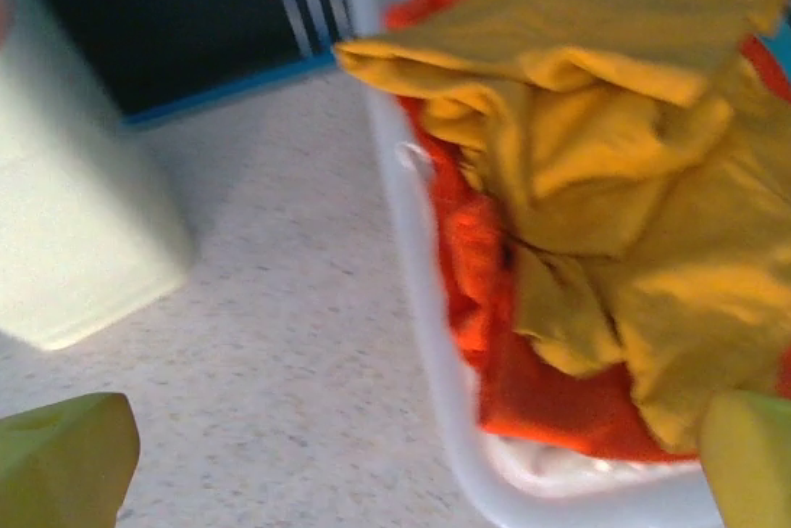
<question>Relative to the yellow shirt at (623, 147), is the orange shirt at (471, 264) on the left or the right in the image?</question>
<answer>left</answer>
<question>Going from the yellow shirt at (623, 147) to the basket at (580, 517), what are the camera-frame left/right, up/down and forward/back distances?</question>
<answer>left: 0.029m, down: 0.130m, back: 0.039m</answer>
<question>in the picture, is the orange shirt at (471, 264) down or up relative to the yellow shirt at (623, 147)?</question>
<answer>down</answer>
